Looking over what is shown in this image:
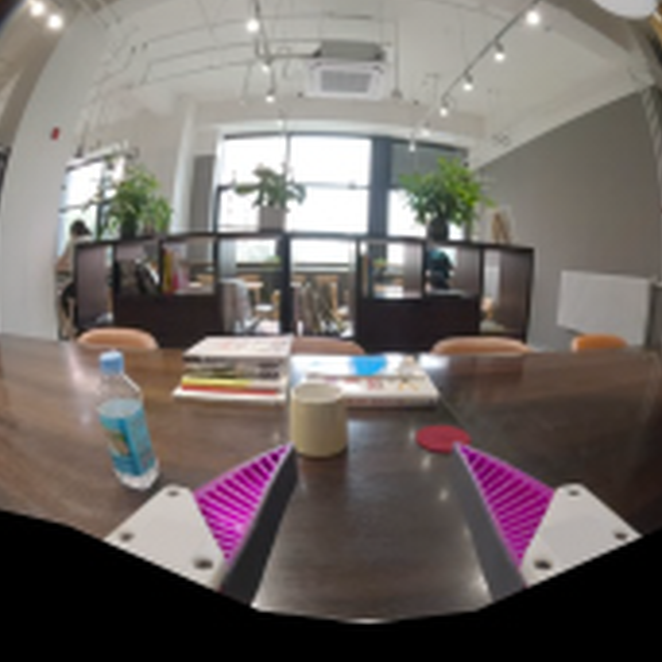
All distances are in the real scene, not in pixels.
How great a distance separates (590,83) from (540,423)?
14.828ft

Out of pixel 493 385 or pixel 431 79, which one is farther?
pixel 431 79

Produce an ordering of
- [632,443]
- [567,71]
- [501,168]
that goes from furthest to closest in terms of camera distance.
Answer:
1. [501,168]
2. [567,71]
3. [632,443]

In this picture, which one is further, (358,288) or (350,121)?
(350,121)

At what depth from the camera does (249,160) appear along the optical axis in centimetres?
591.2

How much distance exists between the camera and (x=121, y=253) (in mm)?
1910

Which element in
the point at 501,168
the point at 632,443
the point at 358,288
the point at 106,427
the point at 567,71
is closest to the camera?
the point at 106,427

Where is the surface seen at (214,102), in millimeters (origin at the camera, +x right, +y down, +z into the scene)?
(-2375, -4287, 5098)

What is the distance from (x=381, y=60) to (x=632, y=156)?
2.847 meters

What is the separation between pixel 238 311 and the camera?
1.890m

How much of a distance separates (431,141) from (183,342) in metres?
6.085

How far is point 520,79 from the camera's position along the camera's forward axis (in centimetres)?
315.0

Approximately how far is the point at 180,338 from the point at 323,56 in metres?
3.061

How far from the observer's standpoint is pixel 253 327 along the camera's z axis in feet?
6.411

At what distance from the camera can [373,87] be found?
3104 mm

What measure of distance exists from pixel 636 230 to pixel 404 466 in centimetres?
354.8

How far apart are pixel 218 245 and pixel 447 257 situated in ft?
13.115

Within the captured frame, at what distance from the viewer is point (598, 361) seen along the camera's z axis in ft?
2.814

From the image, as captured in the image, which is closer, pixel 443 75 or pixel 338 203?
pixel 443 75

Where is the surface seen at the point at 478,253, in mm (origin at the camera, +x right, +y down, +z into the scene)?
(868, -460, 1845)

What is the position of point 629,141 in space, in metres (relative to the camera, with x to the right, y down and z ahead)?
(3.019, -1.962, 1.972)

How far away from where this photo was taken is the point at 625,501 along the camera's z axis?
25.6 centimetres

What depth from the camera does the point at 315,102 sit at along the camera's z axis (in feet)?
16.808
